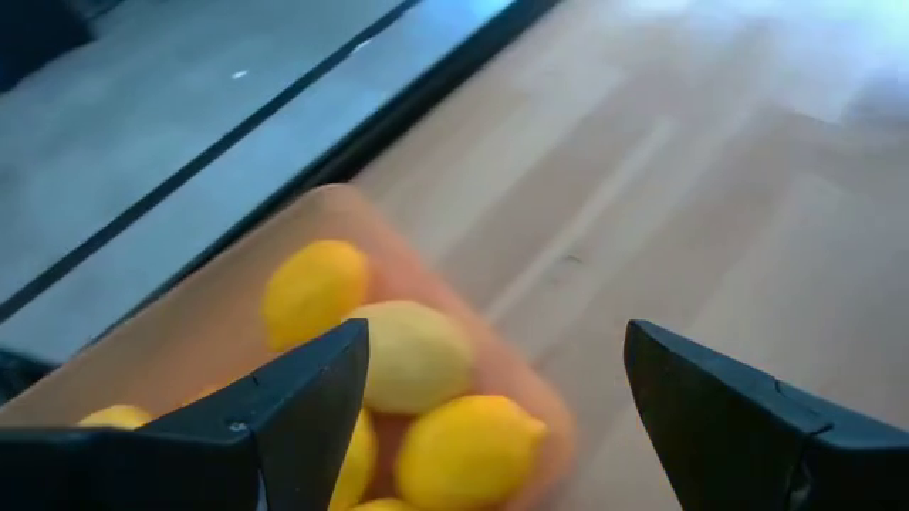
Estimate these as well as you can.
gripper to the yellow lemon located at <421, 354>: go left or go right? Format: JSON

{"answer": "left"}

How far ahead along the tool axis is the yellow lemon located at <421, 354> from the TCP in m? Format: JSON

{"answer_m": 0.091}

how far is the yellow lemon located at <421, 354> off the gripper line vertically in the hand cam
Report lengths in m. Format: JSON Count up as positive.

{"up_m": -0.059}

